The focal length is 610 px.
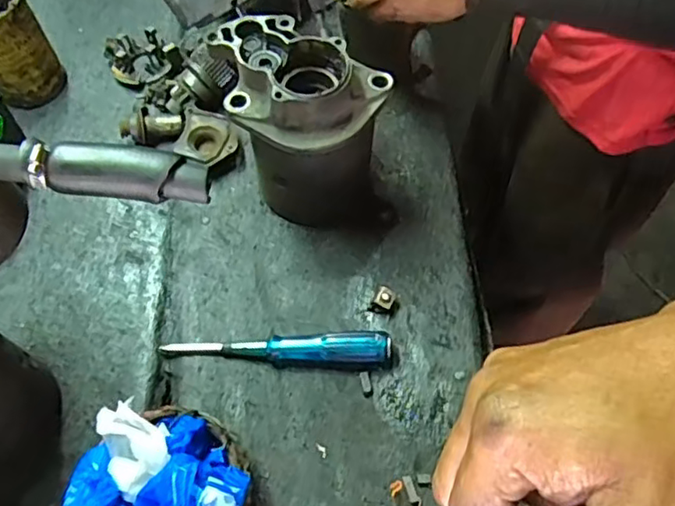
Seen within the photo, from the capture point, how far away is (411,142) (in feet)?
2.10

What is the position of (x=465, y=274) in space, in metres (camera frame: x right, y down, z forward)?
(0.119, 0.020, 0.569)

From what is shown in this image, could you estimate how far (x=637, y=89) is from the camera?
1.942 feet

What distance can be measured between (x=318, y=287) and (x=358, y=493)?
0.18 m

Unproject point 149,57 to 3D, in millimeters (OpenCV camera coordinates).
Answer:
(-211, -220, 678)

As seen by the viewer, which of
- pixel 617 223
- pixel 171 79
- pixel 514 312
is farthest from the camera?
pixel 514 312

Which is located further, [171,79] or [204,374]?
[171,79]

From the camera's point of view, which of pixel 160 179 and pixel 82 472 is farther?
pixel 82 472

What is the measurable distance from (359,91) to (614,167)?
376 mm

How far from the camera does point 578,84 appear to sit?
2.098 ft

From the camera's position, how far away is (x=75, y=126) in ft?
2.16

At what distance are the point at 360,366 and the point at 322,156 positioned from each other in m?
0.18

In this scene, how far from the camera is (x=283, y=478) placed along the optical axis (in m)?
0.49

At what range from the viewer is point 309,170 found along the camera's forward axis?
51.6cm

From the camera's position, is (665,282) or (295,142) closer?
(295,142)

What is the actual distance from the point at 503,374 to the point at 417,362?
301 mm

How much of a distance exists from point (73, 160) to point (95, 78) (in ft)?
1.36

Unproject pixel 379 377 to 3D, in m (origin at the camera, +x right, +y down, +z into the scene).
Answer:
(0.036, 0.108, 0.529)

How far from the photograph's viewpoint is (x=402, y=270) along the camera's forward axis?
57.5cm

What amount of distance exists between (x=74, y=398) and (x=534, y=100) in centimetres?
66.1

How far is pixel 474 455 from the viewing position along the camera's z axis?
22.0 centimetres

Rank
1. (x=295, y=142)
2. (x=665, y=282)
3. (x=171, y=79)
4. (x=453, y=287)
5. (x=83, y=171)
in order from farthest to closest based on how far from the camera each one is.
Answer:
(x=665, y=282) → (x=171, y=79) → (x=453, y=287) → (x=295, y=142) → (x=83, y=171)

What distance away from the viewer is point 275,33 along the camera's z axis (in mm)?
500
